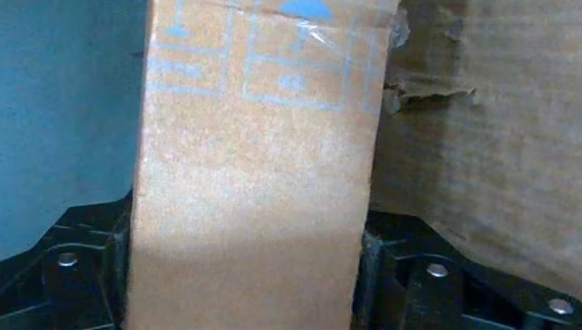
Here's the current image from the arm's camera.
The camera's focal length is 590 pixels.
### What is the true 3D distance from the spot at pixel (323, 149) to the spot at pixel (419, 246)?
2.9 centimetres.

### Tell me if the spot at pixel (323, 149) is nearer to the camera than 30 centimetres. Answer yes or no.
Yes.

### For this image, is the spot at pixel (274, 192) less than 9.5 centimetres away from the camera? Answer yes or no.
No.

